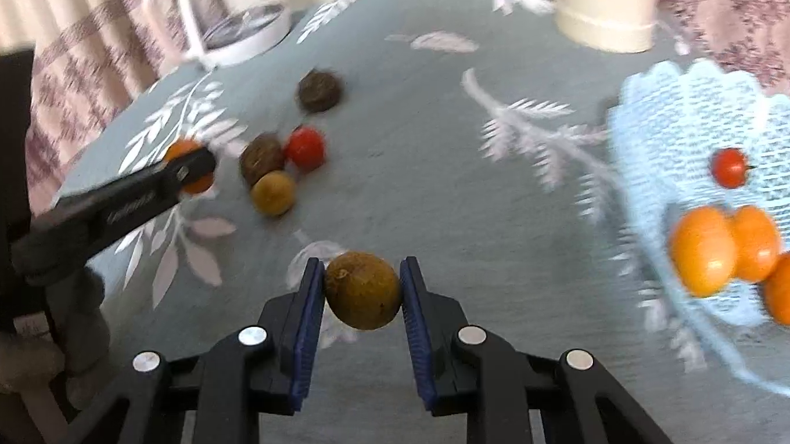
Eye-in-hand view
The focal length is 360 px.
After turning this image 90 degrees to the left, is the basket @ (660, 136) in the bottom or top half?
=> top
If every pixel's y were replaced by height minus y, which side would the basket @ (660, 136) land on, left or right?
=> right
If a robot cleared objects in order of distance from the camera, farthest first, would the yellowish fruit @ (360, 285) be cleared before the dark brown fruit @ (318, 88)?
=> no
